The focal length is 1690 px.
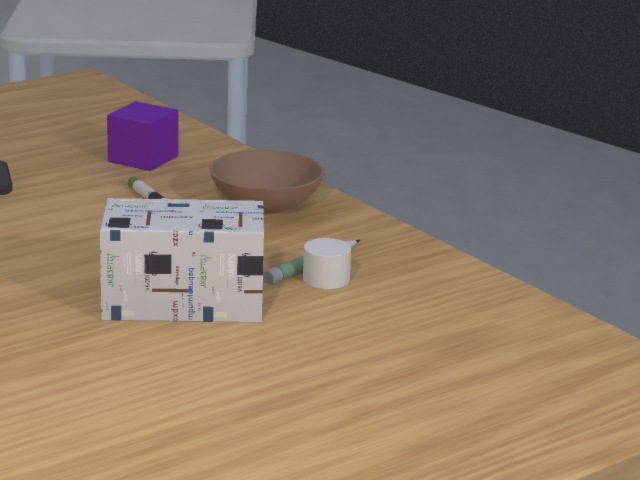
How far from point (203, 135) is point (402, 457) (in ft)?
2.128

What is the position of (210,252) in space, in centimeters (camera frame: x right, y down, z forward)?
(-8.1, 0.9, 125.5)

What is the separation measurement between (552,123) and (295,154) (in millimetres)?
2541

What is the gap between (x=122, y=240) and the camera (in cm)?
124.9

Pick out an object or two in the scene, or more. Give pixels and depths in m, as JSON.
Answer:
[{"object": "bowl", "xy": [267, 176], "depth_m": 1.538}, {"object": "cylinder", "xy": [326, 263], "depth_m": 1.332}]

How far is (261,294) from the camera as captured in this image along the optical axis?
127.0 cm

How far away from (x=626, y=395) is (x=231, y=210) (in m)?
0.328

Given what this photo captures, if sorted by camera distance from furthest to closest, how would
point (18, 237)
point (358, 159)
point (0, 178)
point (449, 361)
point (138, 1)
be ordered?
point (358, 159) > point (138, 1) > point (0, 178) > point (18, 237) > point (449, 361)

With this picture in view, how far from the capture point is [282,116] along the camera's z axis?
157.85 inches

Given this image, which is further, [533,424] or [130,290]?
[130,290]

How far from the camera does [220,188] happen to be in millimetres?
1476

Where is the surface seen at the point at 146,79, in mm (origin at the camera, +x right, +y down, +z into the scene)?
(-436, -403, 4244)

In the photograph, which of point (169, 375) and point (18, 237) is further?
point (18, 237)

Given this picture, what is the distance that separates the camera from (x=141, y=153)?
5.157 feet

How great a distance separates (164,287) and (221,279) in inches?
1.70

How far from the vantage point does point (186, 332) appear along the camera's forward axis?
1260 millimetres

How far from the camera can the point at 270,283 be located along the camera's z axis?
1344mm

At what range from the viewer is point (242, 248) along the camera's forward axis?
1.255 meters
